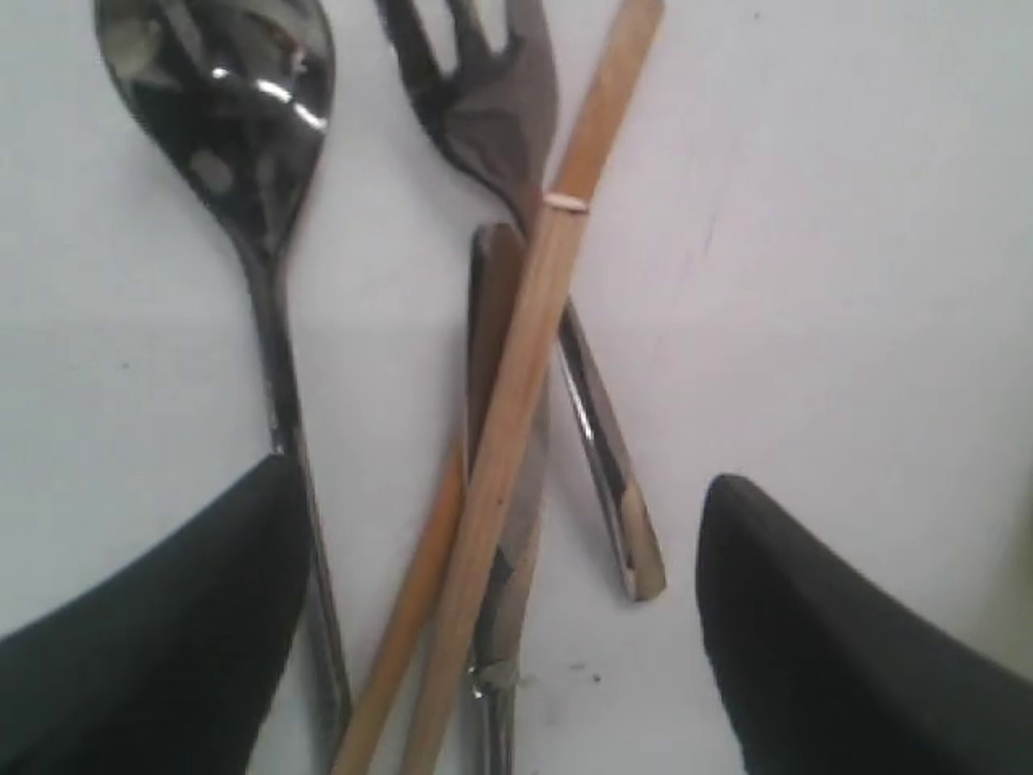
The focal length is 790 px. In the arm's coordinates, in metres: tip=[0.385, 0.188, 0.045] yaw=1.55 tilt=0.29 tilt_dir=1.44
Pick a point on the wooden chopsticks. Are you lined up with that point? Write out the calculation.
Wooden chopsticks: at (533, 357)
Spot straight below the gripper: (459, 457)
Gap right in the picture ≈ 0.013 m
Gap up in the picture ≈ 0.020 m
Picture right, in the arm's axes = (cos(yaw), sin(yaw)) = (cos(1.55), sin(1.55)) = (0.021, 1.000)
Picture up, in the arm's axes = (-sin(yaw), cos(yaw)) = (-1.000, 0.021)
Move = gap right × picture right + gap up × picture up = 0.013 × (0.021, 1.000) + 0.020 × (-1.000, 0.021) = (-0.020, 0.013) m
Target = tip + move = (0.385, 0.188) + (-0.020, 0.013) = (0.365, 0.201) m
Distance to move = √((-0.020)² + 0.013²) = 0.024 m
Lined up (within 0.02 m)? 0.024 ≥ 0.02, so no
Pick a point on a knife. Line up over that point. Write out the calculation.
Knife: at (496, 307)
Spot straight below the gripper: (459, 457)
Gap right in the picture ≈ 0.006 m
Gap up in the picture ≈ 0.029 m
Picture right, in the arm's axes = (cos(yaw), sin(yaw)) = (cos(1.55), sin(1.55)) = (0.021, 1.000)
Picture up, in the arm's axes = (-sin(yaw), cos(yaw)) = (-1.000, 0.021)
Move = gap right × picture right + gap up × picture up = 0.006 × (0.021, 1.000) + 0.029 × (-1.000, 0.021) = (-0.029, 0.007) m
Target = tip + move = (0.385, 0.188) + (-0.029, 0.007) = (0.356, 0.195) m
Distance to move = √((-0.029)² + 0.007²) = 0.030 m
Lined up before the move (within 0.02 m)? 0.030 ≥ 0.02, so no
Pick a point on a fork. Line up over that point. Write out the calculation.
Fork: at (486, 97)
Spot straight below the gripper: (459, 457)
Gap right in the picture ≈ 0.006 m
Gap up in the picture ≈ 0.063 m
Picture right, in the arm's axes = (cos(yaw), sin(yaw)) = (cos(1.55), sin(1.55)) = (0.021, 1.000)
Picture up, in the arm's axes = (-sin(yaw), cos(yaw)) = (-1.000, 0.021)
Move = gap right × picture right + gap up × picture up = 0.006 × (0.021, 1.000) + 0.063 × (-1.000, 0.021) = (-0.063, 0.007) m
Target = tip + move = (0.385, 0.188) + (-0.063, 0.007) = (0.322, 0.195) m
Distance to move = √((-0.063)² + 0.007²) = 0.063 m
Lined up before the move (within 0.02 m)? 0.063 ≥ 0.02, so no
